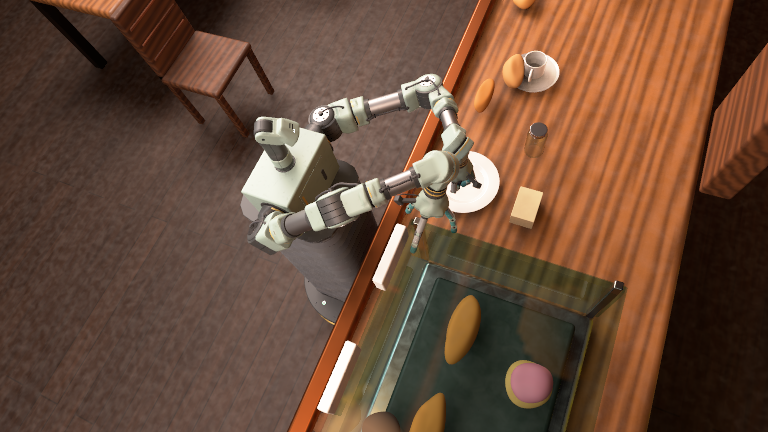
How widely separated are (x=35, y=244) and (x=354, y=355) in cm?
307.5

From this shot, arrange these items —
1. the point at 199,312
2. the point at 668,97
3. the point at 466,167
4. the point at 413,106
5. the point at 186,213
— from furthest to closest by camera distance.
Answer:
the point at 186,213 → the point at 199,312 → the point at 668,97 → the point at 413,106 → the point at 466,167

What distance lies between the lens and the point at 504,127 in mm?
1879

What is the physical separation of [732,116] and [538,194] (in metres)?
0.644

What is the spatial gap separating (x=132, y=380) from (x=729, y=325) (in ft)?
10.517

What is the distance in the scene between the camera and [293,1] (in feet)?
12.668

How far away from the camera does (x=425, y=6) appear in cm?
362.9

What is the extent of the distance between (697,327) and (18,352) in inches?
151.25

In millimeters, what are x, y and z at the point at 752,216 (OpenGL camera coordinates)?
(1999, -3, -2637)

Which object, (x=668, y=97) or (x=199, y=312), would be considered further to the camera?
(x=199, y=312)

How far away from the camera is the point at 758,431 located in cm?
223.3

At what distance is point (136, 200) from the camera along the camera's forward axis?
3289 mm

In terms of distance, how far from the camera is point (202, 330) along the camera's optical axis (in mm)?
2835

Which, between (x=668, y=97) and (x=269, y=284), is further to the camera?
(x=269, y=284)

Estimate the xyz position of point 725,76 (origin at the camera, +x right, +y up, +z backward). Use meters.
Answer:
(2.117, 0.865, -3.013)

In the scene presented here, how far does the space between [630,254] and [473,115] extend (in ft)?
2.514

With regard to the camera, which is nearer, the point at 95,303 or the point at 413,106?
the point at 413,106

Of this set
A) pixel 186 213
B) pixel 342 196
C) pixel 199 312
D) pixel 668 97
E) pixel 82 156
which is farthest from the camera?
pixel 82 156

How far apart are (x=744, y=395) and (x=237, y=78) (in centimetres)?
360.8

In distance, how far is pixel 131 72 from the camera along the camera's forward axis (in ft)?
12.474

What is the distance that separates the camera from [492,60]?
2.020 m

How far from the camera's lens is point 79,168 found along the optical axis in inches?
136.95

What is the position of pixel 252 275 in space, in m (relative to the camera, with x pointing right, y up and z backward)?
(-0.793, -0.359, -2.933)
